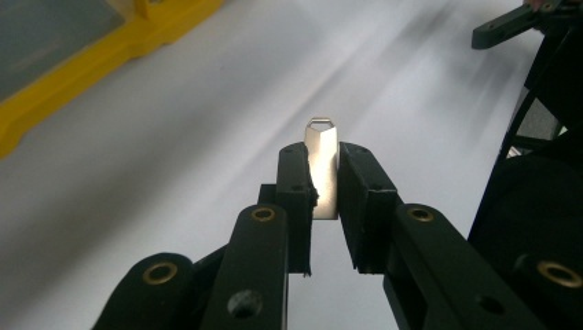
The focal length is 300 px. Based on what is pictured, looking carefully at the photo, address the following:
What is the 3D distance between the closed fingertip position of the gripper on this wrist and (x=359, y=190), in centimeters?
3.1

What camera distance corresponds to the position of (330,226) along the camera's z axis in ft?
0.71

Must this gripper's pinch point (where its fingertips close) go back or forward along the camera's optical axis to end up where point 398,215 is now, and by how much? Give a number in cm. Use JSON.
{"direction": "back", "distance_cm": 3.8}

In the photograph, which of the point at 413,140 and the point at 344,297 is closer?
the point at 344,297

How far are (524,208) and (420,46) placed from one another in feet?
0.61

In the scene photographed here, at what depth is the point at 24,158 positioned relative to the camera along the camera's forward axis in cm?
16.9

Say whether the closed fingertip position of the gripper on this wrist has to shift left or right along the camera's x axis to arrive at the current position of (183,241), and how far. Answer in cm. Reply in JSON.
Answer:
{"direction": "left", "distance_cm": 7.6}

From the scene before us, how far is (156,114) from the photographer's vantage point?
0.20 metres

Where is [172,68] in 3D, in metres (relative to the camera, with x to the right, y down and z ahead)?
(-0.086, -0.070, 0.215)

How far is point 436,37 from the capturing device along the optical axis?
322 mm

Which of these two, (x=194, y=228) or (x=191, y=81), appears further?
(x=191, y=81)

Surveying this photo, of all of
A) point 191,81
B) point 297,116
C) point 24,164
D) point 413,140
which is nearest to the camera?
point 24,164

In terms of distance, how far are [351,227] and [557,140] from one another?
53.0 cm

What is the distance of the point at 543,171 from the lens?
0.30 metres

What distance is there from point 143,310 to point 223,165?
0.521 feet

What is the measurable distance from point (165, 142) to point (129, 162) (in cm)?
2.5

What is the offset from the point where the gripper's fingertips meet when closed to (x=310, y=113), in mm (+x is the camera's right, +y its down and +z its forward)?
(5, -44, 130)

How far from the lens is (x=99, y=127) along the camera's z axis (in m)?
0.19

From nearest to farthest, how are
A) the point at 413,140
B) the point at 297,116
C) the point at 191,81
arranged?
the point at 191,81 < the point at 297,116 < the point at 413,140

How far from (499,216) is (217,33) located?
28.6 cm

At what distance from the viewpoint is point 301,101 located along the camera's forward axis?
24.3cm

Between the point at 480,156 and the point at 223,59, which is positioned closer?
the point at 223,59

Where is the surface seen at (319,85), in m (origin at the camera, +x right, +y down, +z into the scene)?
(0.024, -0.067, 0.253)

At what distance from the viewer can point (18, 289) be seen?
0.498ft

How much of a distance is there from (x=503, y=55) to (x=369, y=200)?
1.254 ft

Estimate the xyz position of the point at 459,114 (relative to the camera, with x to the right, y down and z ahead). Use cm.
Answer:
(16.9, -5.1, 29.8)

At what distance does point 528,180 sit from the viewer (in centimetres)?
29.1
